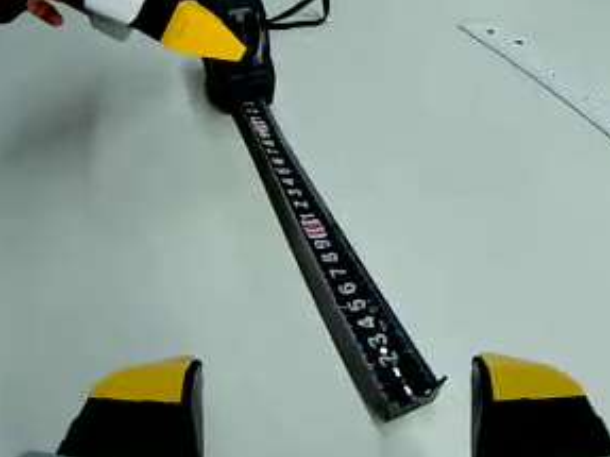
<question>Can you tell how far the blade at pixel (302, 222) is from the camera? I need it in cm. Format: JSON</question>
<answer>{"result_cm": 23.1}</answer>
<question>Estimate the distance from the camera to the spot at (370, 11). I need it in cm. Format: JSON</question>
<answer>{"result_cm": 44.7}</answer>
<question>distance camera the spot at (171, 94)
I need it in cm. Format: JSON</question>
<answer>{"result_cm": 33.6}</answer>
<question>Give me the depth of the spot at (364, 11). I need it in cm. Format: JSON</question>
<answer>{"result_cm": 44.7}</answer>
<question>camera to the spot at (228, 198) distance pls
I need it in cm. Format: JSON</question>
<answer>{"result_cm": 25.7}</answer>
<question>Depth estimate for the spot at (332, 264), please. I need it in cm. Format: JSON</question>
<answer>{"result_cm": 21.2}</answer>
